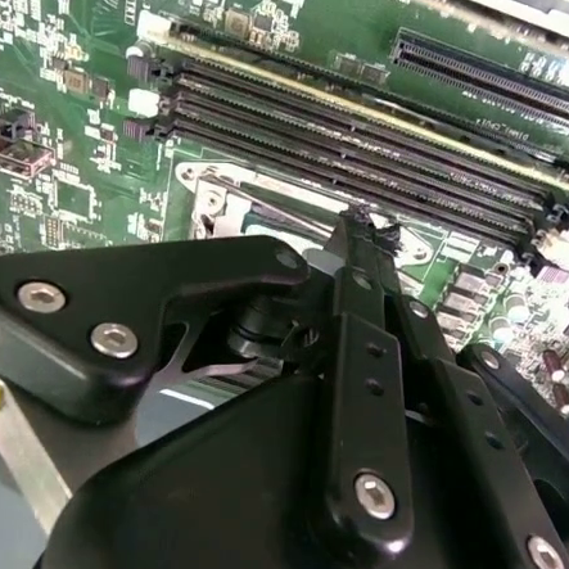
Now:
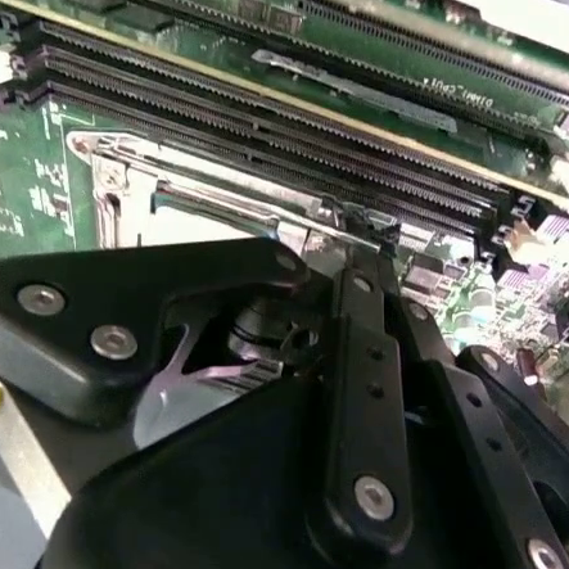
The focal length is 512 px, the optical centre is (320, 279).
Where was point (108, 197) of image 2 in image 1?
[202, 219]
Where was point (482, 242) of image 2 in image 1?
[520, 248]
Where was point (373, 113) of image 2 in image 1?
[452, 136]
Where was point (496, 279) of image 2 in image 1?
[532, 280]
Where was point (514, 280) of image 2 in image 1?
[549, 276]
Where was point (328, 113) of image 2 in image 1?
[425, 132]
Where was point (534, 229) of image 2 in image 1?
[566, 231]
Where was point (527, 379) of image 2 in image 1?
[553, 377]
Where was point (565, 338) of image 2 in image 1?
out of view
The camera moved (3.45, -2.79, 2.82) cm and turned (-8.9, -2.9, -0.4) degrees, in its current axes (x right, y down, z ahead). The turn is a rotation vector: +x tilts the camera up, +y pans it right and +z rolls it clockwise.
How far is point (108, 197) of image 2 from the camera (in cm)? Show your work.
Match in image 1: (202, 219)
Lens distortion: small
Corrected for the turn = (202, 219) rotated by (8.9, 2.9, 0.4) degrees = (227, 137)
Disparity in x = 227 - 108 = 119 px
Pixels from centre = 227 - 320 = -93 px
Depth = (focal length * move right - pixels from centre * move ahead) / disparity = (512 * 3.45 - (-93) * 2.82) / 119 = (1766.4 - (-262.26)) / 119 = 2028.66 / 119 = 17.0 cm
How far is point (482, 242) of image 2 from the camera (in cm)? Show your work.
Match in image 1: (520, 248)
Lens distortion: small
Corrected for the turn = (520, 248) rotated by (8.9, 2.9, 0.4) degrees = (556, 167)
Disparity in y = 167 - 242 = -75 px
Pixels from centre = 167 - 279 = -112 px
Depth = (focal length * move down - pixels from centre * move ahead) / disparity = (512 * (-2.79) - (-112) * 2.82) / (-75) = (-1428.48 - (-315.84)) / (-75) = -1112.64 / (-75) = 14.8 cm
